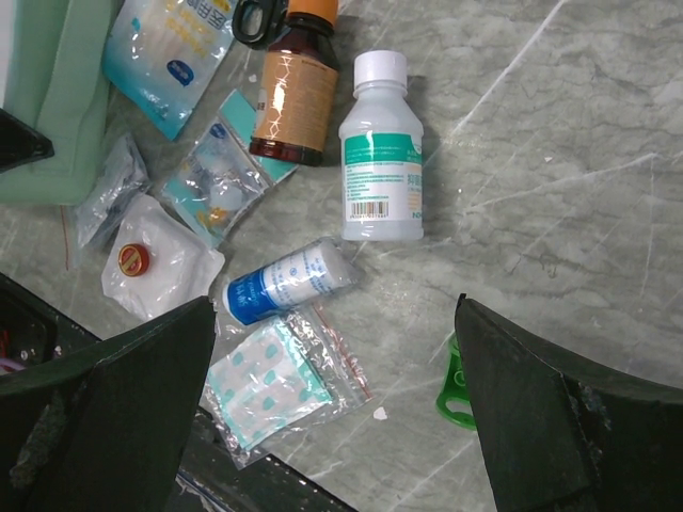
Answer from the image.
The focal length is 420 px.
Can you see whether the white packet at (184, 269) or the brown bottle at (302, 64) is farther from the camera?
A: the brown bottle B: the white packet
B
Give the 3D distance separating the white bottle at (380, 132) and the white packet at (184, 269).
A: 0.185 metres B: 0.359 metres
A
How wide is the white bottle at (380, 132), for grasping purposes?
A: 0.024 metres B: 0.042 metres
B
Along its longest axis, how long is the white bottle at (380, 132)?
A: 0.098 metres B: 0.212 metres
A
